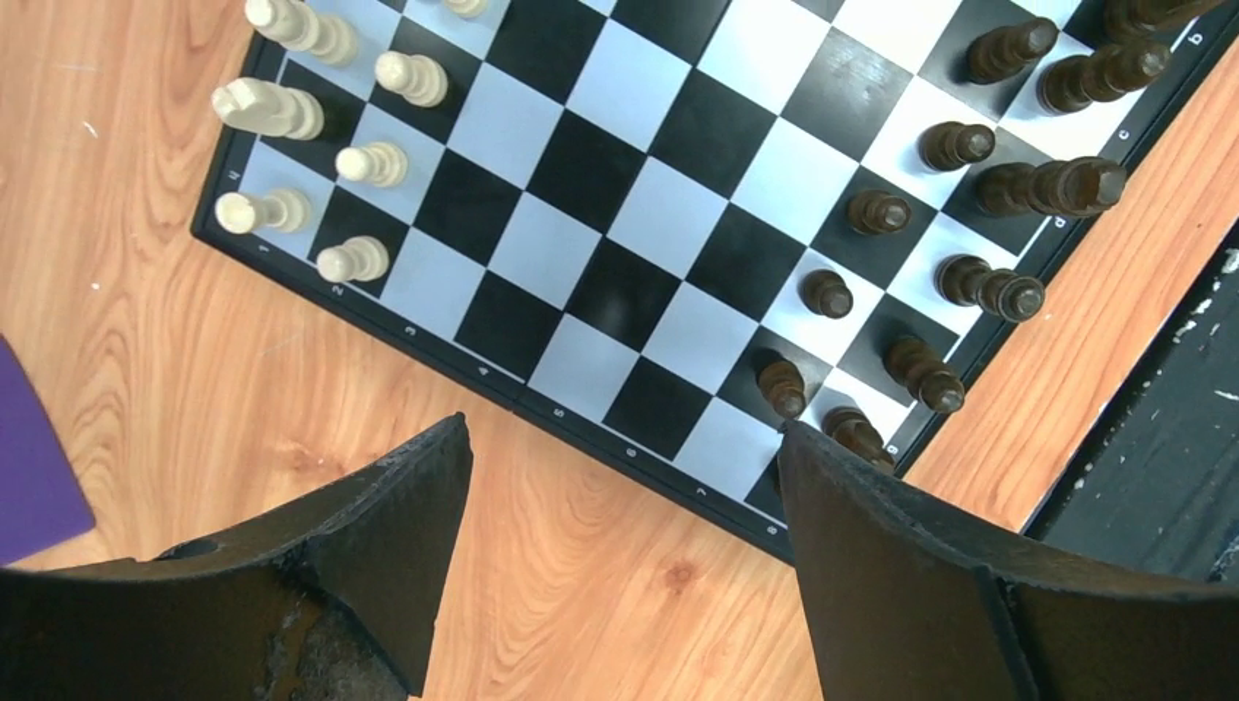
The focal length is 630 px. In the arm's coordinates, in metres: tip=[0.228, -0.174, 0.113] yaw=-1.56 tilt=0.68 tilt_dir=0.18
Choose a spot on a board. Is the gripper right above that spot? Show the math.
Board: pixel (647, 149)
Spot straight below the gripper: (657, 351)
Offset right in the image ≈ -0.004 m
Offset up in the image ≈ 0.071 m
Image right, in the arm's axes = (cos(yaw), sin(yaw)) = (cos(-1.56), sin(-1.56)) = (0.011, -1.000)
Image up, in the arm's axes = (-sin(yaw), cos(yaw)) = (1.000, 0.011)
Move = offset right * image right + offset up * image up = -0.004 * (0.011, -1.000) + 0.071 * (1.000, 0.011) = (0.071, 0.005) m
Goal = tip + move = (0.228, -0.174) + (0.071, 0.005) = (0.299, -0.169) m
Distance to move = sqrt(0.071^2 + 0.005^2) = 0.071 m
Lined up (within 0.02 m)? 0.071 >= 0.02, so no
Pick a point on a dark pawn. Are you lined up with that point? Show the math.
Dark pawn: pixel (1013, 47)
Spot straight below the gripper: (657, 351)
Offset right in the image ≈ 0.103 m
Offset up in the image ≈ 0.099 m
Image right, in the arm's axes = (cos(yaw), sin(yaw)) = (cos(-1.56), sin(-1.56)) = (0.011, -1.000)
Image up, in the arm's axes = (-sin(yaw), cos(yaw)) = (1.000, 0.011)
Move = offset right * image right + offset up * image up = 0.103 * (0.011, -1.000) + 0.099 * (1.000, 0.011) = (0.100, -0.102) m
Goal = tip + move = (0.228, -0.174) + (0.100, -0.102) = (0.328, -0.276) m
Distance to move = sqrt(0.100^2 + (-0.102)^2) = 0.143 m
Lined up (within 0.02 m)? 0.143 >= 0.02, so no
